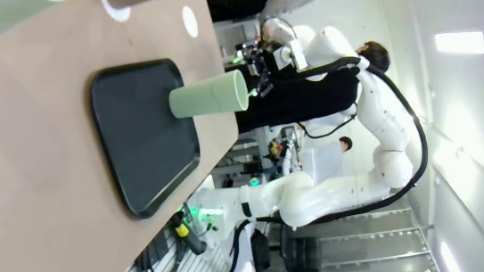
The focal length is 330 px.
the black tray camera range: 61.3 cm
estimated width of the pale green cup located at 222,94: 7.2 cm
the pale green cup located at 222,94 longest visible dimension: 16.7 cm
